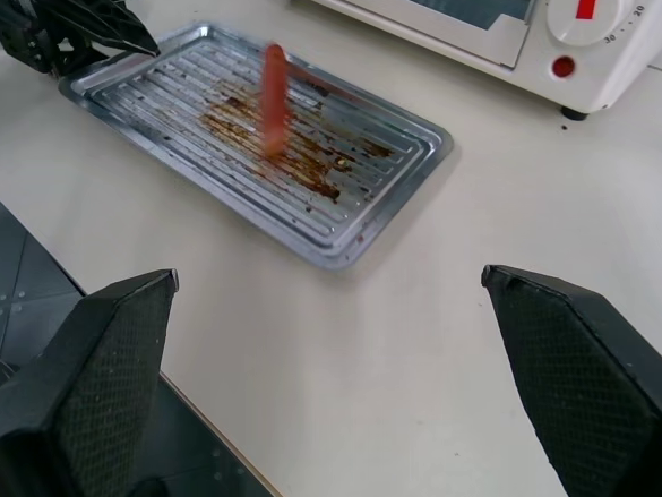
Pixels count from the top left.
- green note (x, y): not in frame
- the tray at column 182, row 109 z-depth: 0.321 meters
